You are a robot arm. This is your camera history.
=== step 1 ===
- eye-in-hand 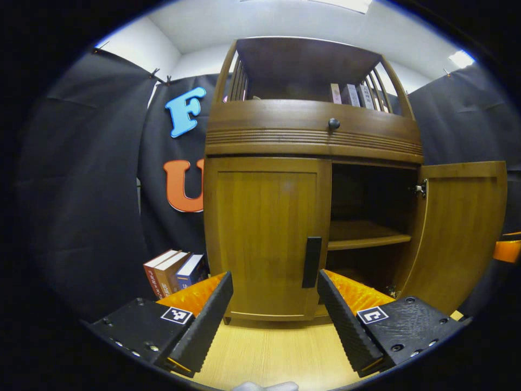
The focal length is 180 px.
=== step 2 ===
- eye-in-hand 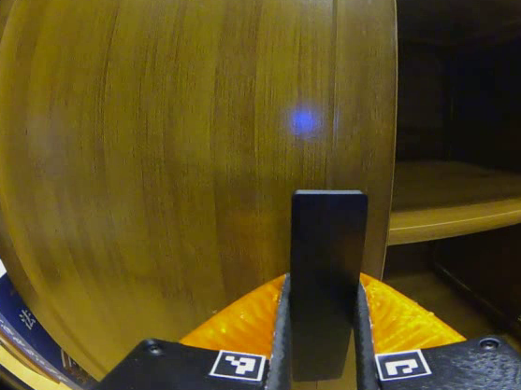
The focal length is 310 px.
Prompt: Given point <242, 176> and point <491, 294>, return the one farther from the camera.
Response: Point <491, 294>.

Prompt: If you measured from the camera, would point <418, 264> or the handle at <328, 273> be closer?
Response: The handle at <328, 273>.

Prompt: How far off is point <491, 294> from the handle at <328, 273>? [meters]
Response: 0.406 metres.

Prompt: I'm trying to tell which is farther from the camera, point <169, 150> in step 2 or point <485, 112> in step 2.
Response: Point <485, 112> in step 2.

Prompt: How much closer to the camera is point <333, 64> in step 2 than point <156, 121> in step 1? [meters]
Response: 0.661 metres.

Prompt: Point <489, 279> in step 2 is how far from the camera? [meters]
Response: 0.347 metres.

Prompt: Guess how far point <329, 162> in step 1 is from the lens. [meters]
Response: 0.329 metres.

